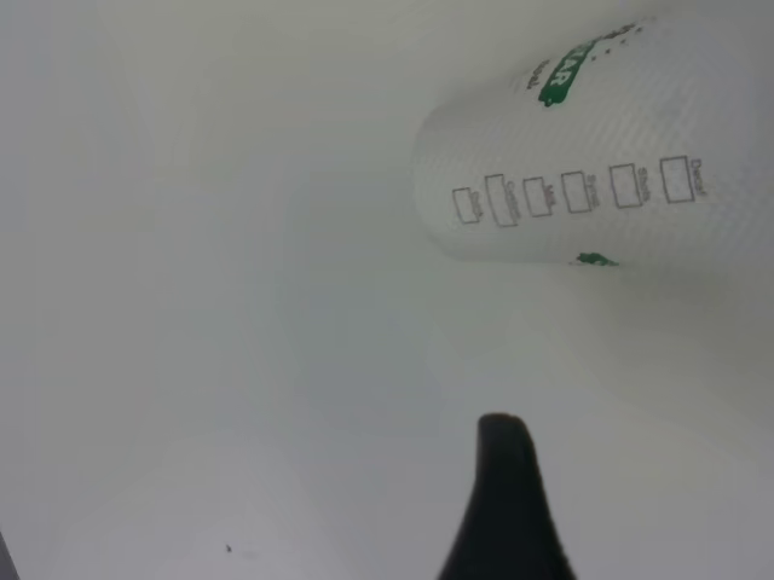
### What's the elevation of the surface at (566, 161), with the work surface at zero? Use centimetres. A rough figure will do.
about 8 cm

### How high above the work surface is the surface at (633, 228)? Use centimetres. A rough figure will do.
about 8 cm

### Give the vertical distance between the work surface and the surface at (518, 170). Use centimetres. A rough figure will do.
about 8 cm

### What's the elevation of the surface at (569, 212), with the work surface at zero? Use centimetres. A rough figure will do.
about 8 cm

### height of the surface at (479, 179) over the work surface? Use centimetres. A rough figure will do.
about 8 cm

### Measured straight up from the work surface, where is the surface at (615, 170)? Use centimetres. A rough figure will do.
about 9 cm

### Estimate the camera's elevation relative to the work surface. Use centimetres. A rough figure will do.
about 29 cm

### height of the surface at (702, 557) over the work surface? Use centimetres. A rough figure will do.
about 0 cm

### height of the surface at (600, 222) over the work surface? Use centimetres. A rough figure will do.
about 8 cm

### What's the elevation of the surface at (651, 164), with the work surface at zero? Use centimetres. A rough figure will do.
about 9 cm

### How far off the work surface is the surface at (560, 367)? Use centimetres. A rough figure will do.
about 0 cm

